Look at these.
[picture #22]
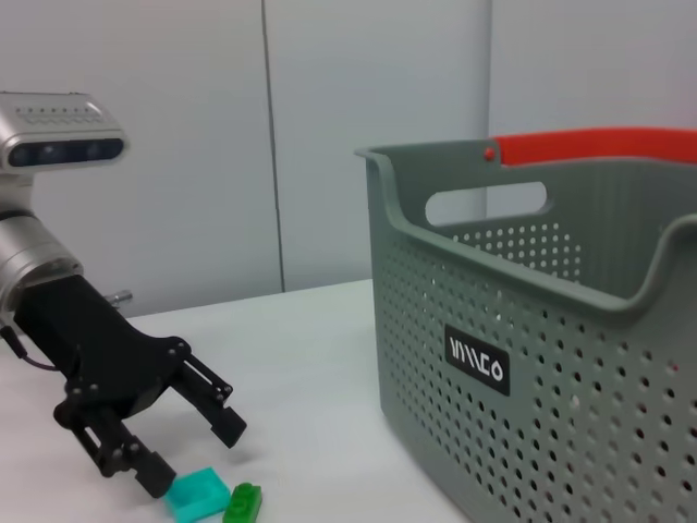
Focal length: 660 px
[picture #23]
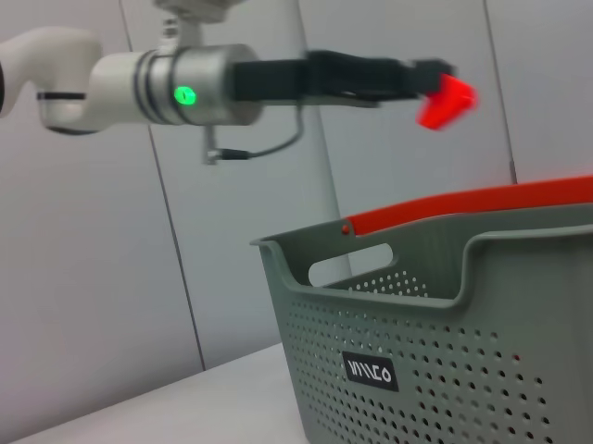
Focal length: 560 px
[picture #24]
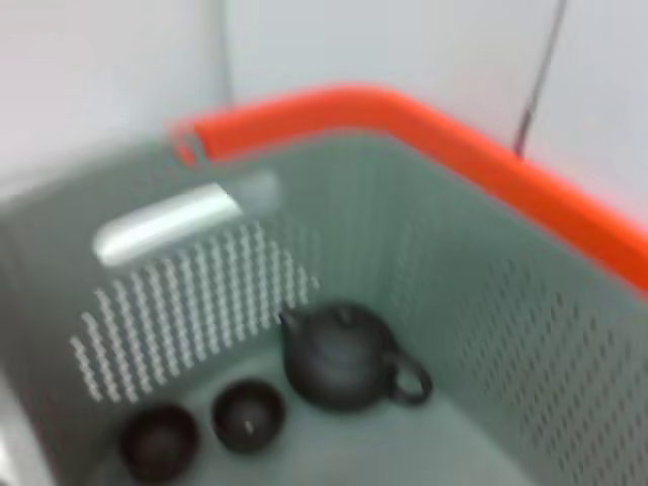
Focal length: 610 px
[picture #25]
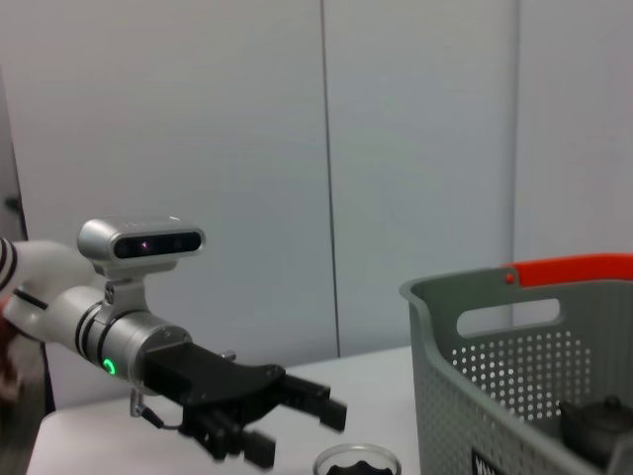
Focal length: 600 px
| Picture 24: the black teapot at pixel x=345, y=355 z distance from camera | 40.6 cm |
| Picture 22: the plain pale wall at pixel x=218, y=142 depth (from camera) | 76.8 cm |
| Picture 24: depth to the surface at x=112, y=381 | 37.3 cm |
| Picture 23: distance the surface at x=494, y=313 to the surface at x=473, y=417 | 6.8 cm |
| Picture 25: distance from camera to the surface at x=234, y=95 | 80.1 cm |
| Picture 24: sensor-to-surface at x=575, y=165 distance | 30.4 cm |
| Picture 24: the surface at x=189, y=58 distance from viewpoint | 65.9 cm |
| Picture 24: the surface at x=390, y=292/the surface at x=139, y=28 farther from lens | The surface at x=139, y=28 |
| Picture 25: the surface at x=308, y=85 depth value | 81.6 cm |
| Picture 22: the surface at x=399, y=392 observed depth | 43.3 cm |
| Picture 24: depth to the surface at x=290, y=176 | 36.8 cm |
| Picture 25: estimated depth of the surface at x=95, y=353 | 50.6 cm |
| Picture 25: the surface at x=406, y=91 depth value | 84.2 cm |
